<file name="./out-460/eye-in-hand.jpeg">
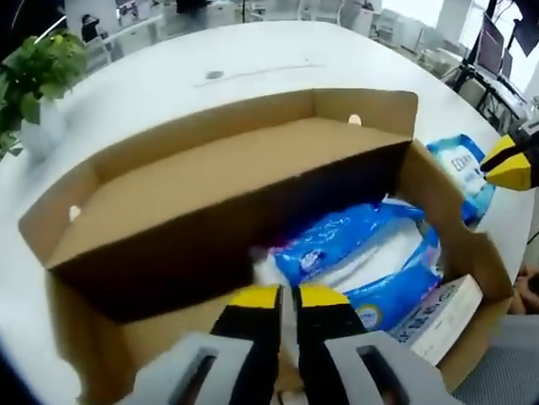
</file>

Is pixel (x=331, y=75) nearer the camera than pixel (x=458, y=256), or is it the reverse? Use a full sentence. Looking at pixel (x=331, y=75) and pixel (x=458, y=256), the camera sits closer to pixel (x=458, y=256).
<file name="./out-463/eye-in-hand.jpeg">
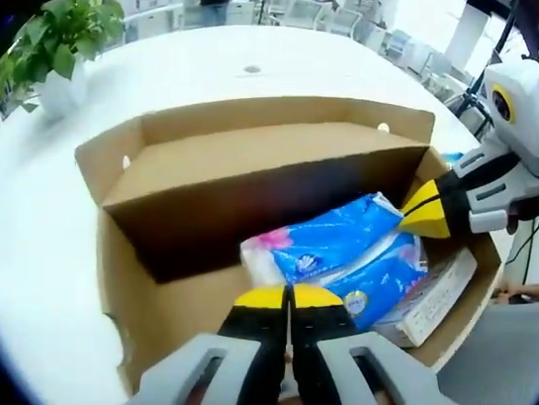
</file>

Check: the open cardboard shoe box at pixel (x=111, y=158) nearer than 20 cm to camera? Yes.
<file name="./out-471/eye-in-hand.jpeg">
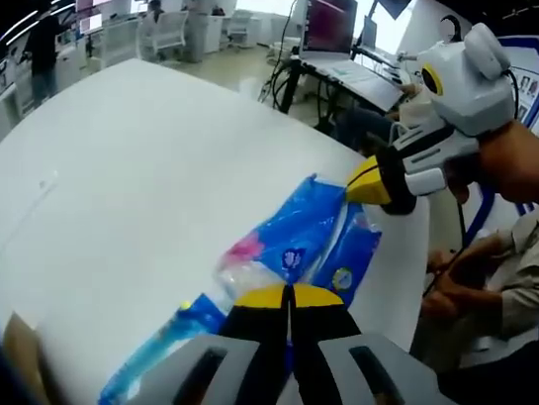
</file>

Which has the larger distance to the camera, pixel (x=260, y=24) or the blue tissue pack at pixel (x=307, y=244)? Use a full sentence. When pixel (x=260, y=24) and the blue tissue pack at pixel (x=307, y=244) are compared by camera distance, the farther is pixel (x=260, y=24).
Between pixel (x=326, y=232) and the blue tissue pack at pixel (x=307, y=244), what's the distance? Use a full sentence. The distance of pixel (x=326, y=232) from the blue tissue pack at pixel (x=307, y=244) is about 1.9 cm.
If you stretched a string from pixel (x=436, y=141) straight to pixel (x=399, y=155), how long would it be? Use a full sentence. The real-world distance between pixel (x=436, y=141) and pixel (x=399, y=155) is approximately 3.8 cm.
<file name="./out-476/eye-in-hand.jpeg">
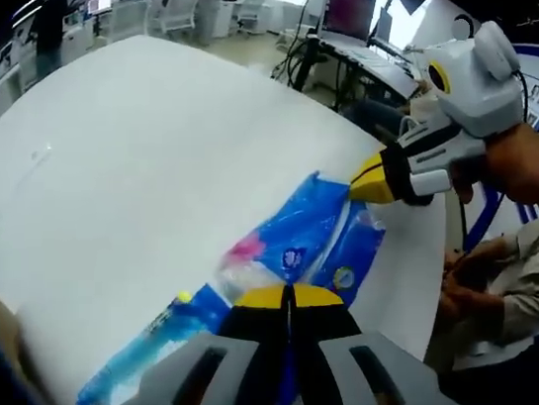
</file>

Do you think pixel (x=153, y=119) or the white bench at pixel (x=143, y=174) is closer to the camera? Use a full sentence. Weighing pixel (x=153, y=119) against the white bench at pixel (x=143, y=174) for camera distance, the nearer is the white bench at pixel (x=143, y=174).
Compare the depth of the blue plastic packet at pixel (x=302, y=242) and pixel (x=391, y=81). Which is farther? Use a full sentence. Comparing how far the blue plastic packet at pixel (x=302, y=242) and pixel (x=391, y=81) are from the camera, the farther is pixel (x=391, y=81).
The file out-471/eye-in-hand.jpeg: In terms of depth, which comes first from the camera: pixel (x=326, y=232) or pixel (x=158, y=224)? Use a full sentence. Weighing pixel (x=326, y=232) against pixel (x=158, y=224) for camera distance, the nearer is pixel (x=326, y=232).
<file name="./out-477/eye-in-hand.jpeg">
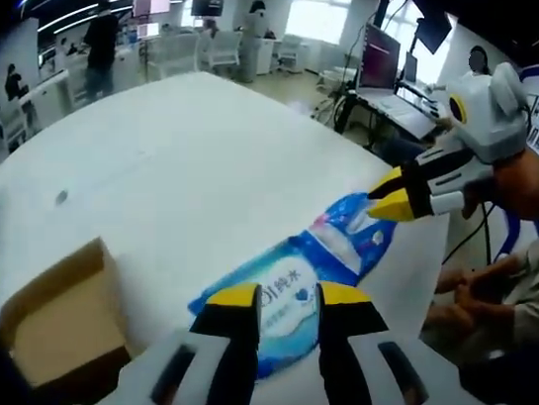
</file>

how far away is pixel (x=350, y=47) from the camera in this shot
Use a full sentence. From the lens, pixel (x=350, y=47) is about 318.1 cm away.
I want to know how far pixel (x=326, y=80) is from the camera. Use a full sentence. Pixel (x=326, y=80) is at a depth of 199.2 cm.
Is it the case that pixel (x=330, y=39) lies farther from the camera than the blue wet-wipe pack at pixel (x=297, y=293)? Yes.
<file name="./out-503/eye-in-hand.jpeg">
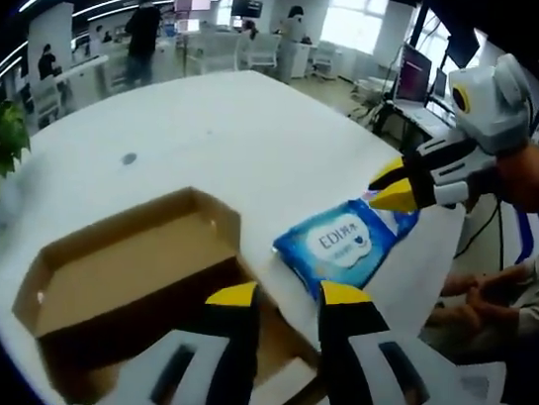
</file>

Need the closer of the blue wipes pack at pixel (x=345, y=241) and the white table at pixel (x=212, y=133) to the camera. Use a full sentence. Looking at the blue wipes pack at pixel (x=345, y=241) and the white table at pixel (x=212, y=133), what sits nearer the lens is the blue wipes pack.
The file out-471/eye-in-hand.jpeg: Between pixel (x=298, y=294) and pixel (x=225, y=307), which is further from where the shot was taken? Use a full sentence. In terms of distance to the camera, between pixel (x=225, y=307) and pixel (x=298, y=294) the larger belongs to pixel (x=225, y=307).
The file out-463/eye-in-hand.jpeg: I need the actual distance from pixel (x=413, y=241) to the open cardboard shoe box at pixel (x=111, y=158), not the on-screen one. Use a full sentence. The distance separating pixel (x=413, y=241) and the open cardboard shoe box at pixel (x=111, y=158) is roughly 25.0 cm.
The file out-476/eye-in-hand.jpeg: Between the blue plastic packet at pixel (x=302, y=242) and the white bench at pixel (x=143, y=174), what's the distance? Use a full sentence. As the crow flies, the blue plastic packet at pixel (x=302, y=242) to the white bench at pixel (x=143, y=174) is 18.5 cm.
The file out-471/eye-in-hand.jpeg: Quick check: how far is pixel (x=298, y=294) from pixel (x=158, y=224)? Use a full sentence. The distance separating pixel (x=298, y=294) and pixel (x=158, y=224) is roughly 19.9 cm.
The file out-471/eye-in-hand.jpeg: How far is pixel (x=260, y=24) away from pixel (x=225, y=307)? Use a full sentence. Pixel (x=260, y=24) and pixel (x=225, y=307) are 482.8 cm apart.
